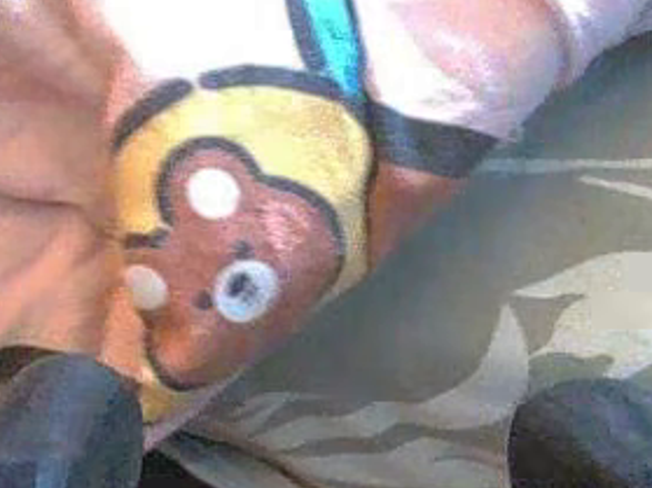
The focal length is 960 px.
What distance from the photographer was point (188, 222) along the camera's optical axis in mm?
178

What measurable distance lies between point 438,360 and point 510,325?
0.87 inches

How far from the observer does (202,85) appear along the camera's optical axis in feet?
0.593

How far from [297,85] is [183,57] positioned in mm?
22

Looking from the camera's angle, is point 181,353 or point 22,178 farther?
point 22,178

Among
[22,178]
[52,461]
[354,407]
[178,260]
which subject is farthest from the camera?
[354,407]

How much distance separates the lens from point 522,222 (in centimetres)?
24.3

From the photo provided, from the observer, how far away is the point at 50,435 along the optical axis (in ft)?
0.252

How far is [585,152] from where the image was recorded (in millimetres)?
239

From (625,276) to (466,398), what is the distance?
0.055 metres

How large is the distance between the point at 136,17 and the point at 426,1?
0.185ft

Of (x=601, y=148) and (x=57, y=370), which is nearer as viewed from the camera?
(x=57, y=370)

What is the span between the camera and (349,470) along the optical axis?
318mm

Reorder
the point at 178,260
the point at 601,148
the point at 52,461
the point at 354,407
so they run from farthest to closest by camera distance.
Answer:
the point at 354,407 > the point at 601,148 > the point at 178,260 > the point at 52,461

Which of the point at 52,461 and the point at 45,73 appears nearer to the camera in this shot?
the point at 52,461

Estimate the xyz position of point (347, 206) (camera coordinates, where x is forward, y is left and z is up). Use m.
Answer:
(0.191, -0.004, 0.007)

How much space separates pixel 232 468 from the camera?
1.169 ft

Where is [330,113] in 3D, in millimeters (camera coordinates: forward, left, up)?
(187, 0, 25)

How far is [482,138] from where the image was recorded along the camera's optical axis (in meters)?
0.199

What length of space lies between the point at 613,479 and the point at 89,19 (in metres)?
0.140

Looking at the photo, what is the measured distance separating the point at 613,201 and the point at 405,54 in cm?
7.8

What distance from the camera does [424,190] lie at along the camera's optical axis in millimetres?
198

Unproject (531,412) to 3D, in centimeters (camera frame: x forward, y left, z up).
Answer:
(10.0, -2.2, -1.8)
